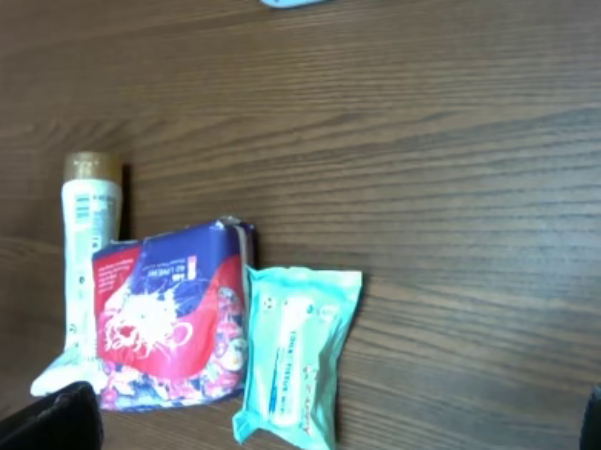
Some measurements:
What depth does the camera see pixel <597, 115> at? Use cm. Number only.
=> 29.1
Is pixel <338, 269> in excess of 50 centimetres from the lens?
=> no
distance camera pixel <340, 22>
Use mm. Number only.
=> 386
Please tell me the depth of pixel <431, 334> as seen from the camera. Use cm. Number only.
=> 32.2
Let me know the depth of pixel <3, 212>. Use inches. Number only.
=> 21.8
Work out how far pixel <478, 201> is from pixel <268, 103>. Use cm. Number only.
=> 18.8
